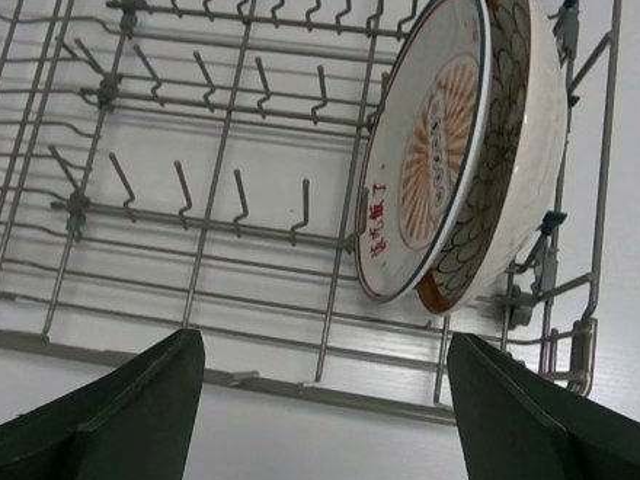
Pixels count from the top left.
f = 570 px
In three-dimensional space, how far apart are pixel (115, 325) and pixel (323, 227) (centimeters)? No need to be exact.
19 centimeters

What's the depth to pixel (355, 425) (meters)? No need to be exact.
0.44 meters

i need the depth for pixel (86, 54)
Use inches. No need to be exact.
20 inches

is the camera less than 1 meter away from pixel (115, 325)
Yes

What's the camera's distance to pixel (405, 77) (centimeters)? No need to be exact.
43 centimeters

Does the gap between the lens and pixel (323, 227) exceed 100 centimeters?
No

